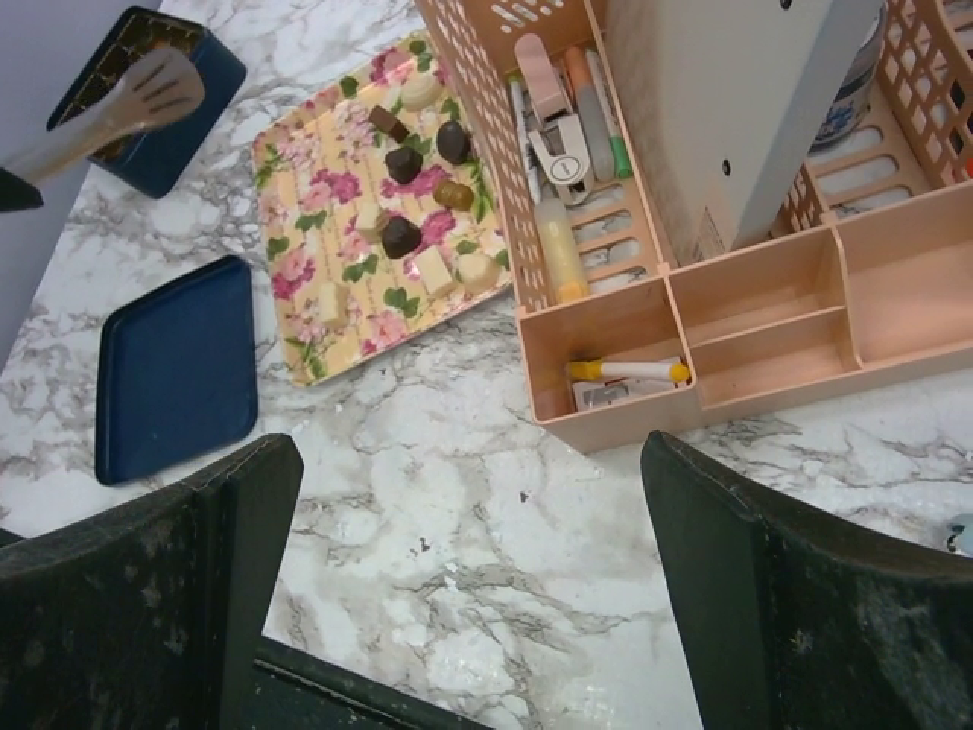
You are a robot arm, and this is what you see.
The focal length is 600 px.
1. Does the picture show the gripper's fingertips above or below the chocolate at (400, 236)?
below
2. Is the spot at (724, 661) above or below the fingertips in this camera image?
below
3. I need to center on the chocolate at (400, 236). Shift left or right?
left
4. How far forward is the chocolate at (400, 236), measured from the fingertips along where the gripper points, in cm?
~30.6 cm
